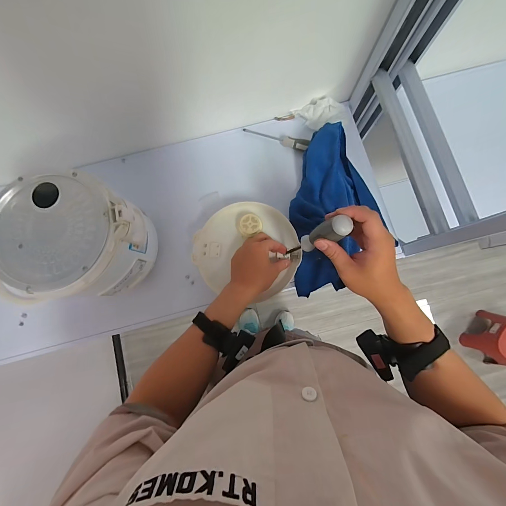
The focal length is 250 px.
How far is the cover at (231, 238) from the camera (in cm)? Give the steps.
Opposite edges: (192, 252), (302, 252)
Physical size ≈ 22.5 cm
Size in pixels = 302 - 192 = 110 px
Distance = focal length * physical size / size in pixels = 250 * 22.5 / 110 = 51.1 cm
